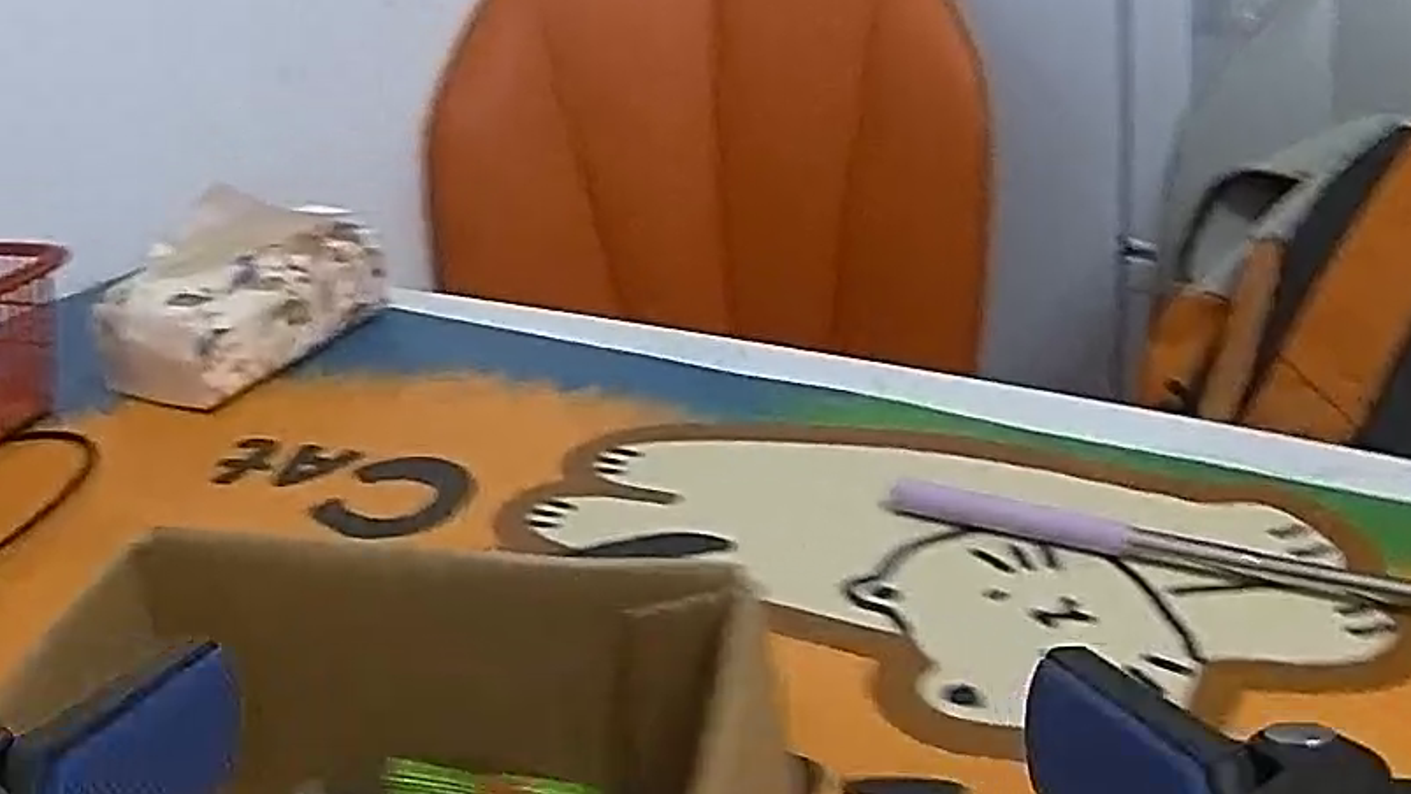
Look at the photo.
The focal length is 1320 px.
**Question:** A crop window starts centred on the image; to bring it closer to the cardboard box at (413, 624), should it slide right or left? Format: JSON
**Answer:** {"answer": "left"}

**Question:** Once the photo is flipped top to bottom, which side of the frame holds the tissue pack, right or left? Format: JSON
**Answer:** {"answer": "left"}

**Question:** Moving sideways at a steady speed, the tissue pack would exit the picture slowest by heading which way, left or right? Format: JSON
**Answer:** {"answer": "right"}

